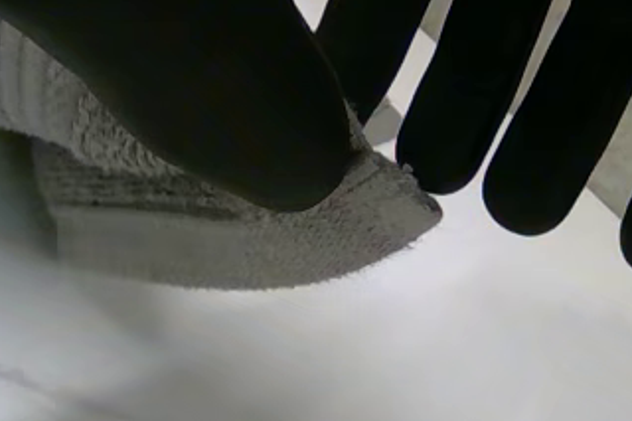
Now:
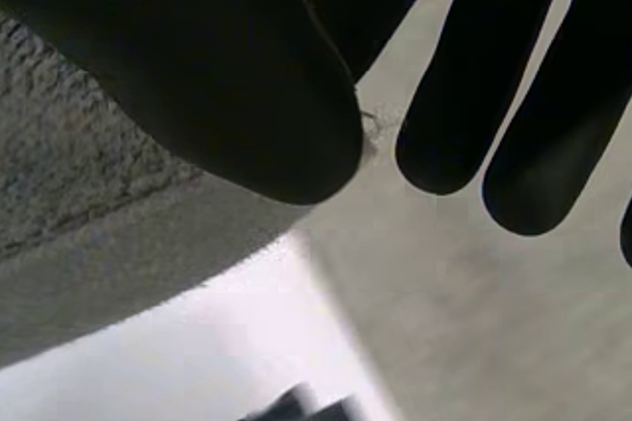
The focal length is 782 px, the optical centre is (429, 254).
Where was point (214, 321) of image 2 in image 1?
[617, 320]
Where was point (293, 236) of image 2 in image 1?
hidden
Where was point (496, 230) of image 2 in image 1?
out of view
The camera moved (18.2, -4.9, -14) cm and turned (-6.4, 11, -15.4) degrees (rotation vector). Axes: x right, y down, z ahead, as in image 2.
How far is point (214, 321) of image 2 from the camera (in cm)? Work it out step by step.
Same point in image 1: (617, 320)
Lens distortion: small
Corrected for the turn = (617, 320) rotated by (6.4, -11, 15.4) degrees = (453, 259)
Shift in x = 453 − 214 = 239 px
Pixels from centre = 453 − 429 = 24 px
Depth = (focal length × move right − pixels from centre × move ahead) / shift = (782 × 18.2 − 24 × (-14)) / 239 = (14232.4 − (-336)) / 239 = 14568.4 / 239 = 61.0 cm
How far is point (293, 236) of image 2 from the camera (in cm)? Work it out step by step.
Same point in image 1: hidden, so can't triangulate
Depth ≈ 77.7 cm
